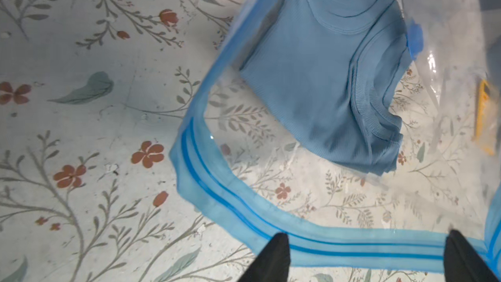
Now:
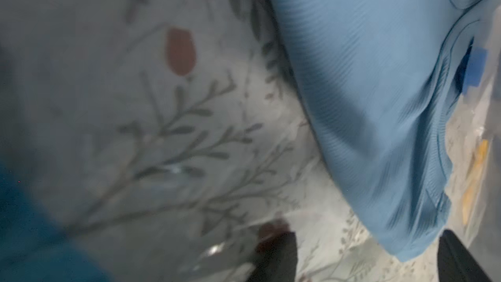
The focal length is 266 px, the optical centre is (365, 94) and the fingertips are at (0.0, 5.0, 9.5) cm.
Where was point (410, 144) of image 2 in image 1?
[349, 118]
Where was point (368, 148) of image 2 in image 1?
[316, 132]
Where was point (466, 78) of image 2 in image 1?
[410, 51]
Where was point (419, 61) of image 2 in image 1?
[334, 78]
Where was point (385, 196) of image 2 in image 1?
[340, 146]
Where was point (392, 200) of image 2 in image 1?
[347, 146]
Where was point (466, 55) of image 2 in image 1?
[394, 43]
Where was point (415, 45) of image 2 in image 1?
[327, 72]
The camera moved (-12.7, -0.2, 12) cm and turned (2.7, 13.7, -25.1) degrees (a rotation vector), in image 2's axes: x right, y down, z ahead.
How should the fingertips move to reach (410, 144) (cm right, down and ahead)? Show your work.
Match in image 1: (349, 118)
Lens distortion: small
With the camera's turn undone = (349, 118) rotated by (-2.7, -13.7, 25.1) degrees = (273, 108)
Parallax in x = 273 − 410 = -137 px
Pixels from centre = 273 − 365 = -92 px
Depth = (focal length × move right − pixels from centre × move ahead) ÷ parallax = (266 × (-12.7) − (-92) × 12) ÷ (-137) = (-3378.2 − (-1104)) ÷ (-137) = -2274.2 ÷ (-137) = 16.6 cm
Right of the camera ≈ 2.8 cm
Down from the camera ≈ 2.9 cm
From the fingertips = (right, down, depth) − fingertips = (2.8, 2.9, 16.6) − (0.0, 5.0, 9.5) = (2.8, -2.1, 7.1) cm
If I closed now, would that point be between the fingertips? no
